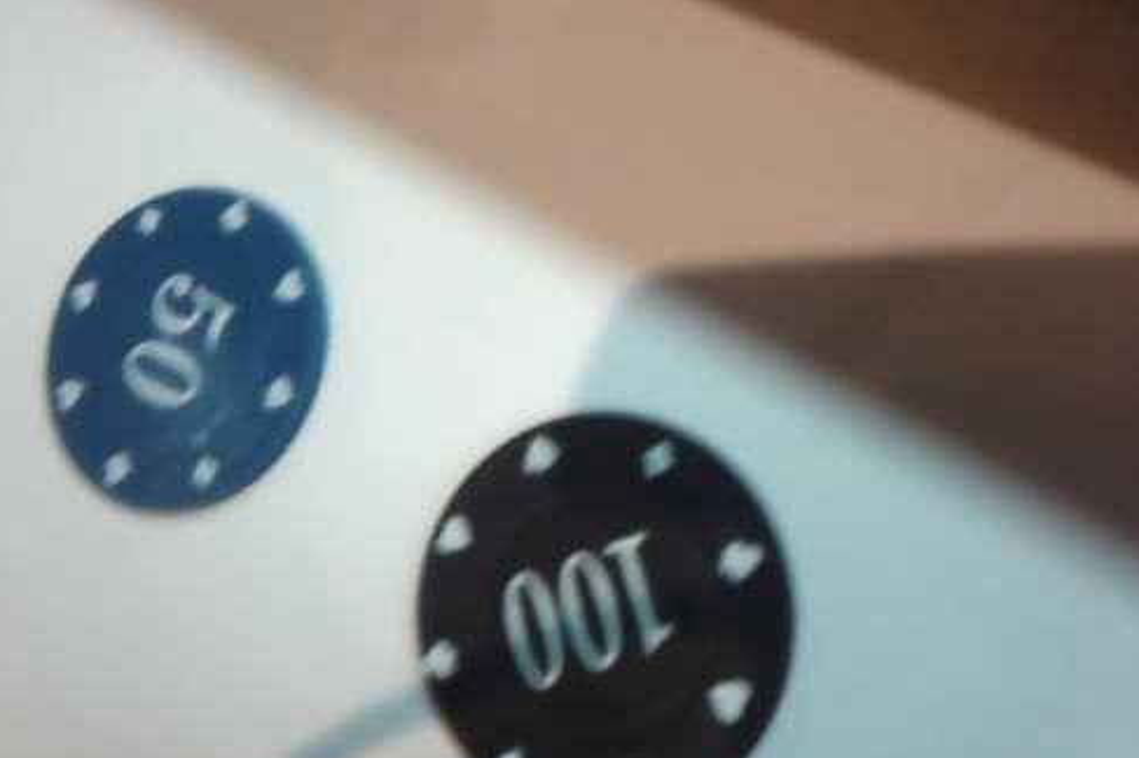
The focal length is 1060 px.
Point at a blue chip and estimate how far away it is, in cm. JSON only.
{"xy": [190, 326], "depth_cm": 12.7}
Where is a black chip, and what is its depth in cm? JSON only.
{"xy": [606, 595], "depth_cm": 10.5}
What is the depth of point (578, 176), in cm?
11.4
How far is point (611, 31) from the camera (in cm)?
11.6
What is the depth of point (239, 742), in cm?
11.7
